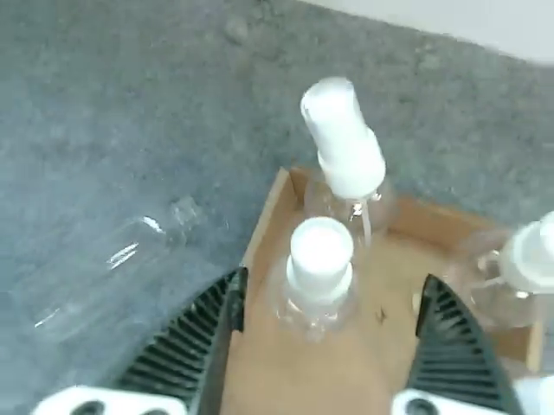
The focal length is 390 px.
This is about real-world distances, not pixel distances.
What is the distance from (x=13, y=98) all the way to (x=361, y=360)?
33.1cm

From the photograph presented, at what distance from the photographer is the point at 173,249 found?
0.860 ft

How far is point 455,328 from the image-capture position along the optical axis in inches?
4.08

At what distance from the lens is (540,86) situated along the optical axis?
292 mm

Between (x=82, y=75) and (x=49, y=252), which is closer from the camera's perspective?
(x=49, y=252)

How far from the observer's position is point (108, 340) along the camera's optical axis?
0.243 meters

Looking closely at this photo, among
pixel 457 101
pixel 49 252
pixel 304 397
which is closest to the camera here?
pixel 304 397

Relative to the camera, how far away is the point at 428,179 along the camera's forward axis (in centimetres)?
27.0

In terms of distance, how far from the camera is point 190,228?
0.267 m

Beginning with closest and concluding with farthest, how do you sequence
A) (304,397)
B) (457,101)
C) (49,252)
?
(304,397)
(49,252)
(457,101)

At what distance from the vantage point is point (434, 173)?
27.2cm

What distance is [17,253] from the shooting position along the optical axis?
10.51 inches

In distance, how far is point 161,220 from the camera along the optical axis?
27.0 cm

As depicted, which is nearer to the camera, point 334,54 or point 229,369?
point 229,369

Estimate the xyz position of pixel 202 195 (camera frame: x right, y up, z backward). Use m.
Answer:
(-0.059, 0.009, -0.275)

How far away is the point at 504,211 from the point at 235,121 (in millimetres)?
198

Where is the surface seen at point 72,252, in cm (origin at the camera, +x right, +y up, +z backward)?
(-14.5, -3.0, -26.5)

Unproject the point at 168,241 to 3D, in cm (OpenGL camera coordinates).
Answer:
(-8.0, -2.3, -26.4)

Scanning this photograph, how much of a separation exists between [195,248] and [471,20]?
26.2 cm

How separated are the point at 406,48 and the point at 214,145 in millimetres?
171

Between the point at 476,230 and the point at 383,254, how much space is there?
5.7 centimetres

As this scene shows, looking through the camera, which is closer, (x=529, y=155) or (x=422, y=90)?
(x=529, y=155)

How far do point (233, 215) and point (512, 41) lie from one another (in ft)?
0.803
